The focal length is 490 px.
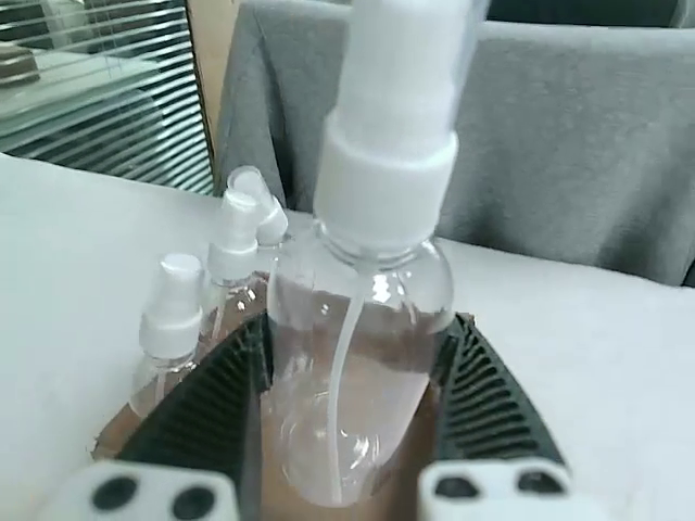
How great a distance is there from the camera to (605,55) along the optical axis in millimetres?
380

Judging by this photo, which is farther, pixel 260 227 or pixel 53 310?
pixel 53 310

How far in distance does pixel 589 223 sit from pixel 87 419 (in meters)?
0.43

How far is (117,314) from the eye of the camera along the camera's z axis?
0.37 metres

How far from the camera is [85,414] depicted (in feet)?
0.97

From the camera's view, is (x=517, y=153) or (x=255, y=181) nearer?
(x=255, y=181)

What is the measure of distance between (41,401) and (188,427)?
0.28 m

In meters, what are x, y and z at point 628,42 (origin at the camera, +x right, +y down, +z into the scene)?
(0.206, -0.166, 0.374)

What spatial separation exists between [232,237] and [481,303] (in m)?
0.26

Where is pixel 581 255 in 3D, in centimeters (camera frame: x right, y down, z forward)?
(21.6, -0.5, 47.3)

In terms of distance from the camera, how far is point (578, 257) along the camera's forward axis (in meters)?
0.47

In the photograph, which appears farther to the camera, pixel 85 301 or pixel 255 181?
pixel 85 301

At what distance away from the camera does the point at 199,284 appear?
0.634 feet

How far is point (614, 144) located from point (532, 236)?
10.6 cm

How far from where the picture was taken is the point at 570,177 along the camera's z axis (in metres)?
0.43

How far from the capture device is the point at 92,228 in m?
0.47

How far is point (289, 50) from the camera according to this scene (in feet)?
1.54

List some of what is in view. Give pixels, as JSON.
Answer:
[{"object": "capped bottle", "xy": [358, 315]}]
